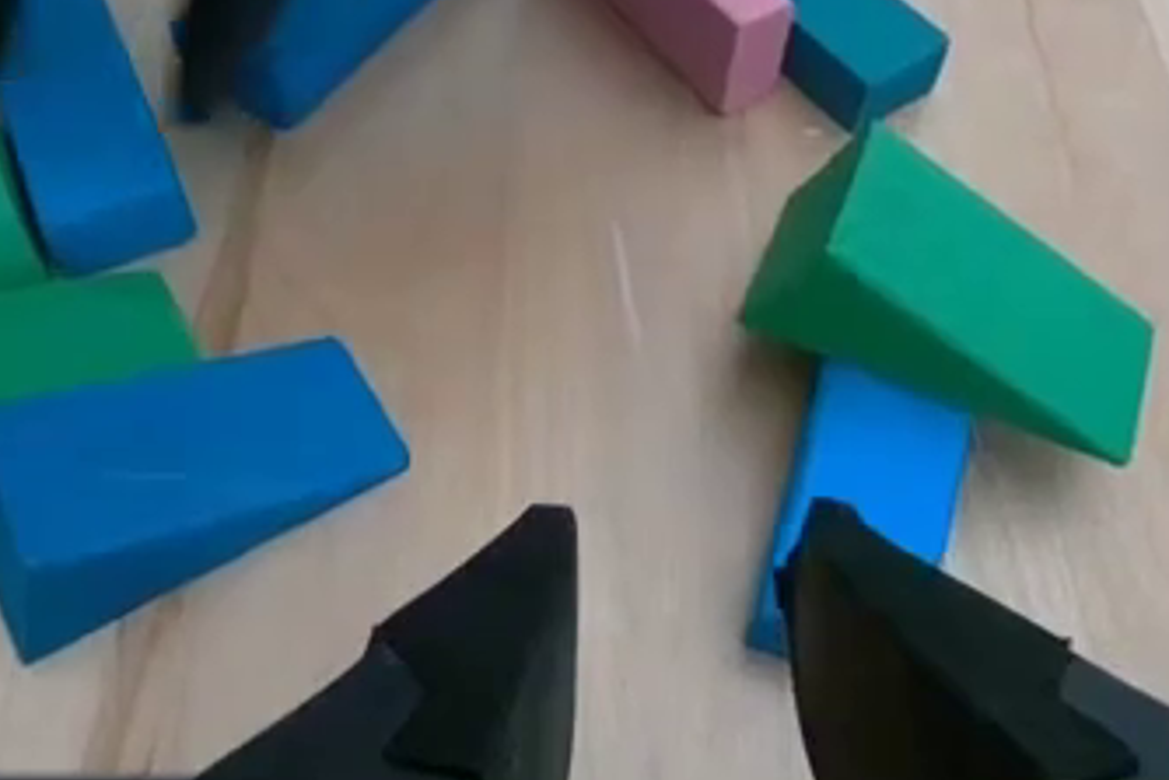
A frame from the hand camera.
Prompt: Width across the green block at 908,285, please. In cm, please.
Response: about 3.1 cm

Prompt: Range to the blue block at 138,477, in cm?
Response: about 16.5 cm

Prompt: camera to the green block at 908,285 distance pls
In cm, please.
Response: about 16.9 cm

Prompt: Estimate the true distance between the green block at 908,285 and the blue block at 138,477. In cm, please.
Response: about 11.7 cm

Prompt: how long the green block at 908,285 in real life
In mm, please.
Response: about 64 mm

